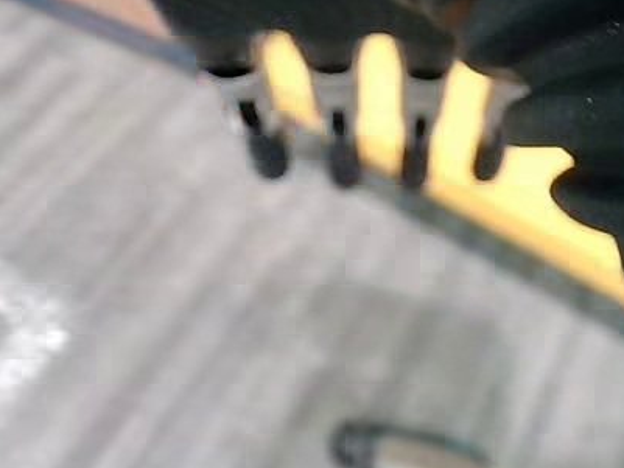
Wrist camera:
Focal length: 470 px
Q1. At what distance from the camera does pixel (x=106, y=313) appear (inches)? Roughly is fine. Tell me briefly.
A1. 23 inches from the camera.

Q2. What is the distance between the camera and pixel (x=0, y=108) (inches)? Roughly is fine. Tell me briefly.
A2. Maybe 29 inches.

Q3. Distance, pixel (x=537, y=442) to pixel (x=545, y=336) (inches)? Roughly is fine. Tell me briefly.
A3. Just about 5 inches.

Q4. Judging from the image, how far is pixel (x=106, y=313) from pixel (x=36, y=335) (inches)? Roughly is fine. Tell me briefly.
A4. 3 inches

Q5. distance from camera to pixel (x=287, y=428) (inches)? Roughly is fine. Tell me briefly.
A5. The depth is 20 inches.

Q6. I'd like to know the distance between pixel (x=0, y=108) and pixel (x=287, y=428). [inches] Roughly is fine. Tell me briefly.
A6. Close to 24 inches.

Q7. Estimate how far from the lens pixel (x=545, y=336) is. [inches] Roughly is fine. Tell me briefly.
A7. Maybe 22 inches.

